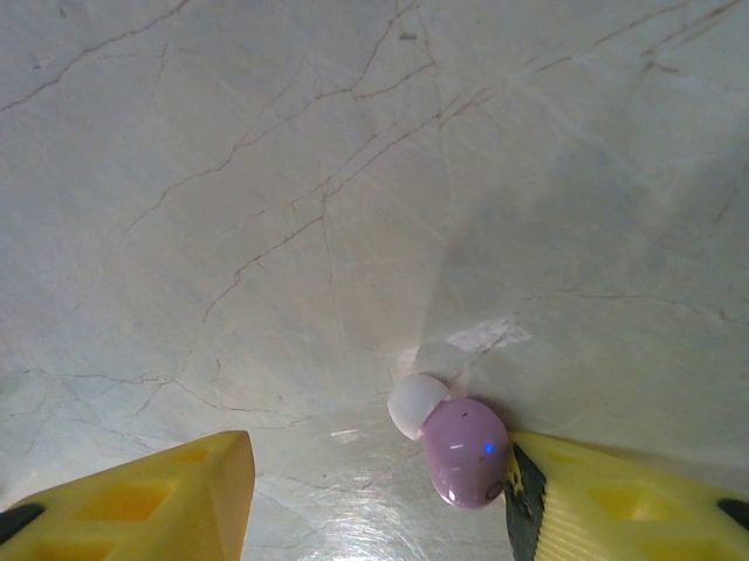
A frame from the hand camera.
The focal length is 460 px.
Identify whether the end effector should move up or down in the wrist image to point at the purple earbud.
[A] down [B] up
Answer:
B
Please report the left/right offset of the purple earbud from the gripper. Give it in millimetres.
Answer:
right by 15 millimetres
